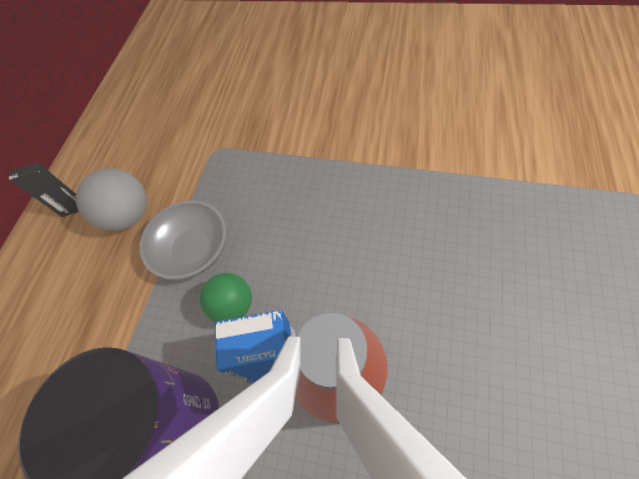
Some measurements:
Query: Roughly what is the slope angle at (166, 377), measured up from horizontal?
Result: 90°
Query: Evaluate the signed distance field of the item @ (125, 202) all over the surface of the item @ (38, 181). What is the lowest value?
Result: 2.1 cm
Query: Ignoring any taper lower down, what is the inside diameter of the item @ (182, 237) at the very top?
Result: 7.5 cm
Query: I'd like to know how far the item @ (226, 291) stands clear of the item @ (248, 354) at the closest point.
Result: 1.6 cm
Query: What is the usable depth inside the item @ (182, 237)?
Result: 1.9 cm
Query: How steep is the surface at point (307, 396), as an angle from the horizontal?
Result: 66°
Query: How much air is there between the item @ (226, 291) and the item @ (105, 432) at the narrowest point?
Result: 4.1 cm
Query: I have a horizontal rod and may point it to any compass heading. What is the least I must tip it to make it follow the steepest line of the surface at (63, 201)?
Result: 90°
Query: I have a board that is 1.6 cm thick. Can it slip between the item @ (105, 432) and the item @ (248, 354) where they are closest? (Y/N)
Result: Y
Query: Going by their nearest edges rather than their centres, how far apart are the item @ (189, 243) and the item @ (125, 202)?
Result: 1.4 cm
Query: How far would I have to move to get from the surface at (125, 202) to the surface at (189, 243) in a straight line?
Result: 6.7 cm
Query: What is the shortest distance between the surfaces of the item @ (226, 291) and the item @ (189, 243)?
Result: 1.5 cm
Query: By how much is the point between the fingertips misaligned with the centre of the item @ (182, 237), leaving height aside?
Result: 19.5 cm
